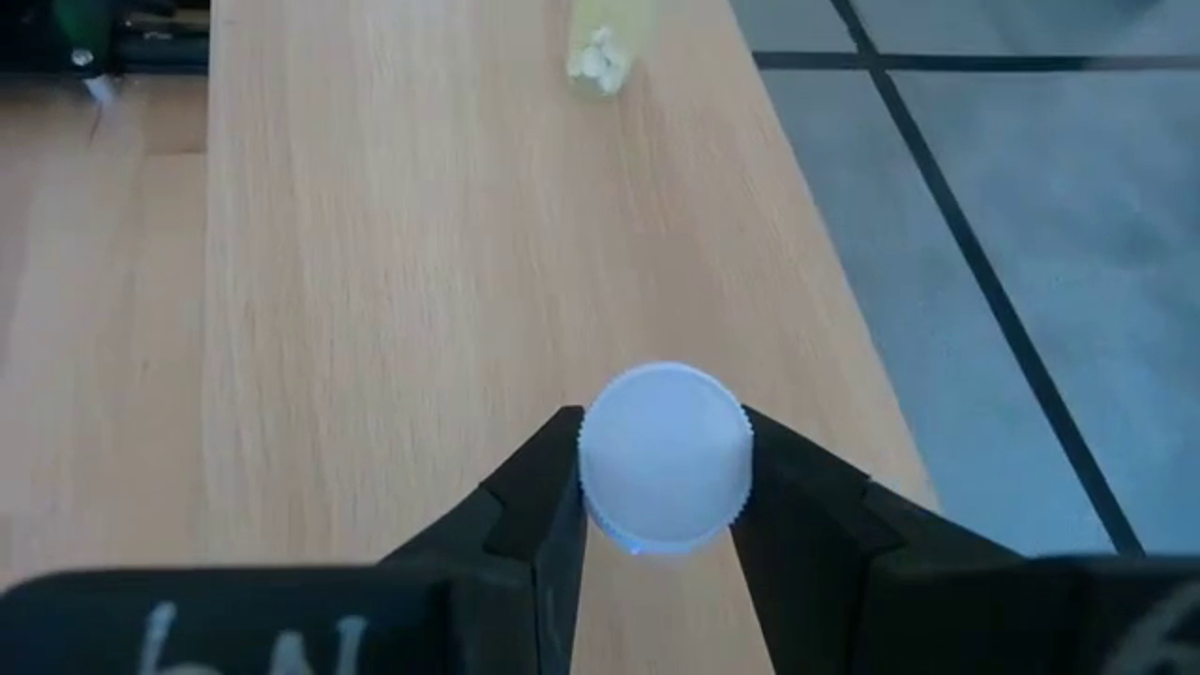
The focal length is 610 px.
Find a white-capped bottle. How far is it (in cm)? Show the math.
Pixel: (664, 460)
Endpoints: (665, 362), (665, 554)
Size in pixels = 554 - 362 = 192 px
True size ≈ 2.8 cm
Distance = focal length * true size / size in pixels = 610 * 2.8 / 192 = 8.9 cm
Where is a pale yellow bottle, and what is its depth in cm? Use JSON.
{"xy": [600, 53], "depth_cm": 21.4}
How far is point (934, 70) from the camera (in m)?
1.904
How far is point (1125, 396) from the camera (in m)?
1.521
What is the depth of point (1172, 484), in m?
1.440
